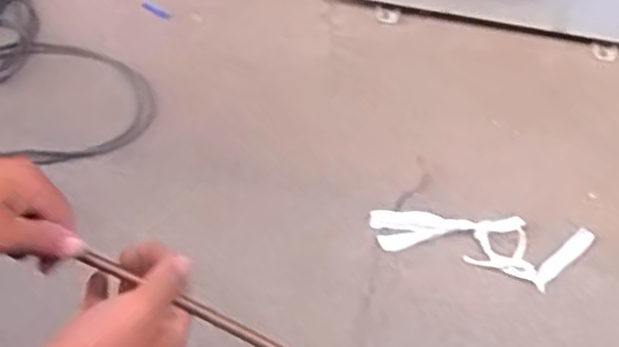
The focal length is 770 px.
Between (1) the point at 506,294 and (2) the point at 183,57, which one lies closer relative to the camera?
(1) the point at 506,294

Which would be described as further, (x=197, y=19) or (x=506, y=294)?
(x=197, y=19)

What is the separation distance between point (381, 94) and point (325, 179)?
32.1 centimetres

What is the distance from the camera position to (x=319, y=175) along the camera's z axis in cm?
188.2

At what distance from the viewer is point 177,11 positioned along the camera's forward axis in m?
2.153

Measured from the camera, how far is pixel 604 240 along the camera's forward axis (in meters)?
1.870

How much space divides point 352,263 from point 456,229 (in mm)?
254

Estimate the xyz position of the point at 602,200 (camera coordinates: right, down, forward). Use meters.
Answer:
(0.714, 0.068, 1.949)

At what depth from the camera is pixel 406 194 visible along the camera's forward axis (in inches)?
73.54

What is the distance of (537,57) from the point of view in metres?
2.232

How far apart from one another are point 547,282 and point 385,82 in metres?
0.679

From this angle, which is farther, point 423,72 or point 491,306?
point 423,72

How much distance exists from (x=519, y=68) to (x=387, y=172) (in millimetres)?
564

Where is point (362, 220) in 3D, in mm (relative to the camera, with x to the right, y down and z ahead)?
(121, 110, 1797)

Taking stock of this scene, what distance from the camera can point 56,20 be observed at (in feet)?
6.818

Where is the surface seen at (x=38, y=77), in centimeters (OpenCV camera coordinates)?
(-70.2, -24.9, 195.9)

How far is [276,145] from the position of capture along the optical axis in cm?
191.3

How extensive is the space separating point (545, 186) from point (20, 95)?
132.6 cm

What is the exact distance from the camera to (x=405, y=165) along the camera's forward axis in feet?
6.327

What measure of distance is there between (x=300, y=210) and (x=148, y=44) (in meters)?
0.659

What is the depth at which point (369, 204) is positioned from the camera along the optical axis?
184.4cm
